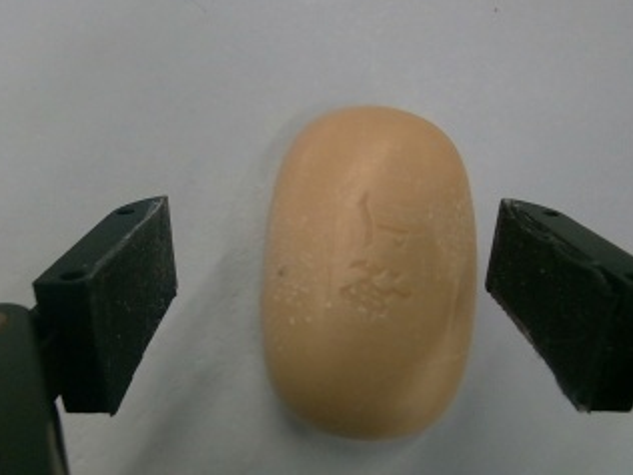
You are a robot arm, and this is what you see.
Prompt: What's the tan soap bar at (371, 261)'s width, in millimetres?
Response: 56

Prompt: Before I go further, how long is the tan soap bar at (371, 261), in millimetres?
Response: 90

